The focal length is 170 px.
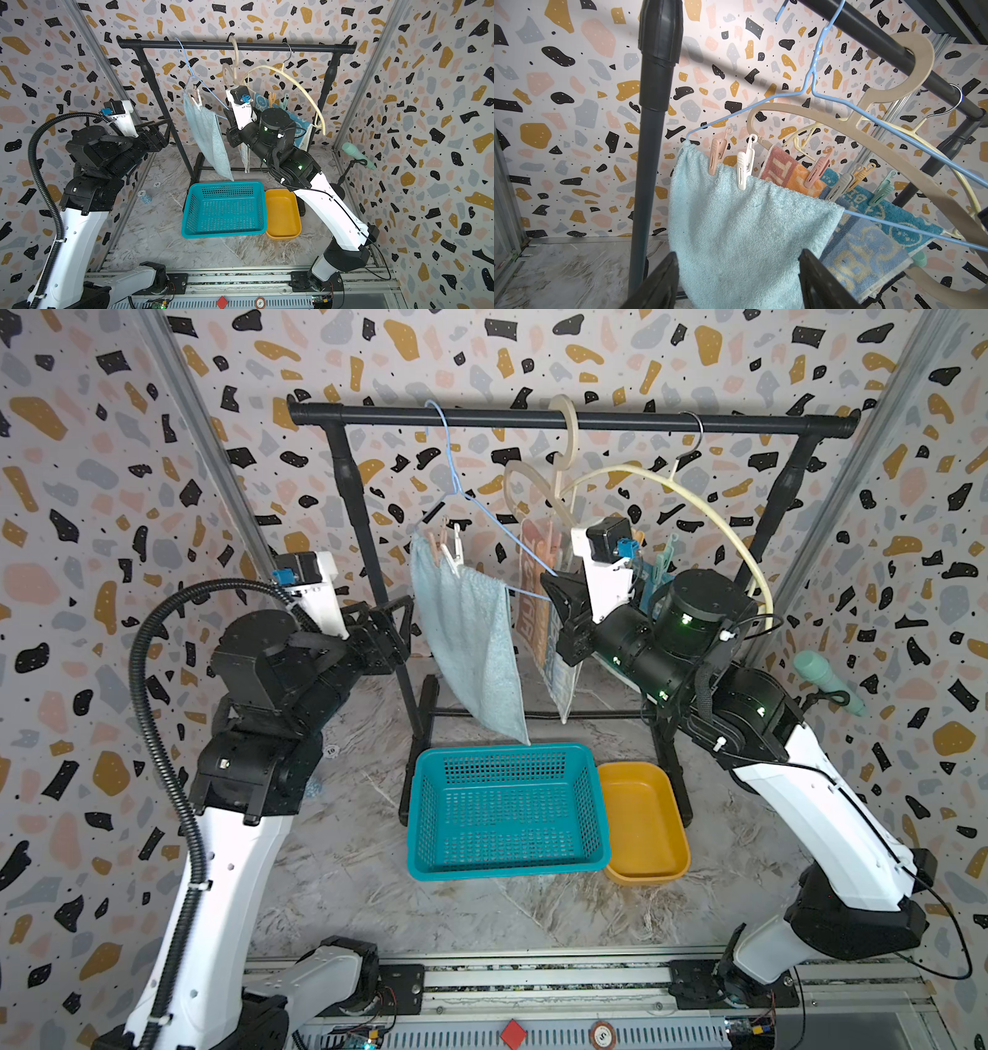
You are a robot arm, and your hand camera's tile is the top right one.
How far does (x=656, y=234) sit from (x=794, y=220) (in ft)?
2.053

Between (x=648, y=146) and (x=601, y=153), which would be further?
(x=601, y=153)

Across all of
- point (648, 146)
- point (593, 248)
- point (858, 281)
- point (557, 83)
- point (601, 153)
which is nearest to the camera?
point (648, 146)

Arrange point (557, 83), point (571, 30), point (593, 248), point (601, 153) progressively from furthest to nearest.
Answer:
1. point (593, 248)
2. point (601, 153)
3. point (557, 83)
4. point (571, 30)

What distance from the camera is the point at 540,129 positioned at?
405 millimetres

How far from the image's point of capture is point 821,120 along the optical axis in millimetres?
265

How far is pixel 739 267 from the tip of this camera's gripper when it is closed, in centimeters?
19.7

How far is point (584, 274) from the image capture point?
19.57 inches

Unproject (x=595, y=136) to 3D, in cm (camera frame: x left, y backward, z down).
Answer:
(36.8, -44.7, -5.9)

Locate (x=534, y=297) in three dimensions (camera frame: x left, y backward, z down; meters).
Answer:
(0.507, -0.428, 0.316)

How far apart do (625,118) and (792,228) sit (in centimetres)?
46.3

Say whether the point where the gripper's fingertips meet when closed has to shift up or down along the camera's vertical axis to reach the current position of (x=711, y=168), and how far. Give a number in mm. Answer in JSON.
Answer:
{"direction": "up", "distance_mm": 38}

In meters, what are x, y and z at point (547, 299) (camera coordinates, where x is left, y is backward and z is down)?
(0.479, -0.432, 0.324)

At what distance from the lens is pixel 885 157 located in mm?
208

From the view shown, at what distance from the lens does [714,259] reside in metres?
0.285

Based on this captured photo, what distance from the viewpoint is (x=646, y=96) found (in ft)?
0.507

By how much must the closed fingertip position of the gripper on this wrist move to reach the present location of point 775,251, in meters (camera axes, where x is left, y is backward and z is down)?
(-0.050, -0.135, 0.062)

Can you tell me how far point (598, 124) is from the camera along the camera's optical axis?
0.436 metres

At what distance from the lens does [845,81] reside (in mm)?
588

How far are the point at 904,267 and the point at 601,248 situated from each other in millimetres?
753

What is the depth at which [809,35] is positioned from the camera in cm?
49.4

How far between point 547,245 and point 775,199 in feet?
2.351

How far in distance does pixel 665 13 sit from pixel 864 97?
0.239 meters

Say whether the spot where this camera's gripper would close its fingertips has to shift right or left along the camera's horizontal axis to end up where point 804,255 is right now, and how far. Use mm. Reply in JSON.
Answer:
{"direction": "right", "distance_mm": 33}

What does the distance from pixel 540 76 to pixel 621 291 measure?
0.534 metres

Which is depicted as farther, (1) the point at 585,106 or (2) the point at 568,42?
(1) the point at 585,106

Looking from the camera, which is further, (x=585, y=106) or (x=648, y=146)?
(x=585, y=106)
